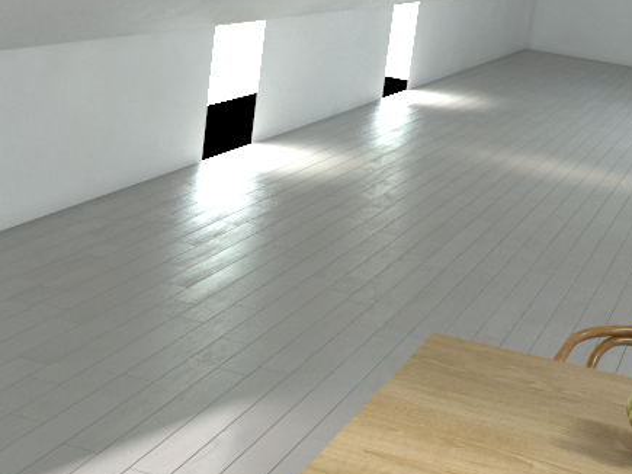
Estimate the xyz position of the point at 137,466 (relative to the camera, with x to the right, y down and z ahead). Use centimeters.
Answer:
(-56, 72, 417)

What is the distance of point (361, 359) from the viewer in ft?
17.5

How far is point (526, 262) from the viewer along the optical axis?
7140mm

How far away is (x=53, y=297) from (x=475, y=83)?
940cm

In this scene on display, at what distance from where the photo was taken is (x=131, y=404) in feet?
15.2

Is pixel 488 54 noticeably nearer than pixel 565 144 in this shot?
No

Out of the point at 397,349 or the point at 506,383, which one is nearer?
the point at 506,383

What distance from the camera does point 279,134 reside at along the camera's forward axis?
32.5 feet

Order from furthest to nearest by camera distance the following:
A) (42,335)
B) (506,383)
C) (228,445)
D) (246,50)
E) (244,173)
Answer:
(246,50)
(244,173)
(42,335)
(228,445)
(506,383)

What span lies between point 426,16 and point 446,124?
231 centimetres

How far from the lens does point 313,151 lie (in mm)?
9410

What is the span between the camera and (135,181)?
7791 millimetres

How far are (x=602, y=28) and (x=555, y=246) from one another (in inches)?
465

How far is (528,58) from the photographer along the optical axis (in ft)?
58.0

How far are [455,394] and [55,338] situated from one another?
2659 mm

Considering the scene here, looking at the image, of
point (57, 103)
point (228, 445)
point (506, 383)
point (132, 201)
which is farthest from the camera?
point (132, 201)

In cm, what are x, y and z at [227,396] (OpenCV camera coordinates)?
(-32, 58, 480)

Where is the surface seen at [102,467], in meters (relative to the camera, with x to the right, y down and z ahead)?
(-0.67, 0.72, 4.13)

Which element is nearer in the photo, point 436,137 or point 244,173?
point 244,173

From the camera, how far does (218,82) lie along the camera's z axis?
2322cm

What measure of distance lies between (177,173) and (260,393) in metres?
3.54

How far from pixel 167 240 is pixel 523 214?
2642mm

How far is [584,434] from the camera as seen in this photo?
2731mm
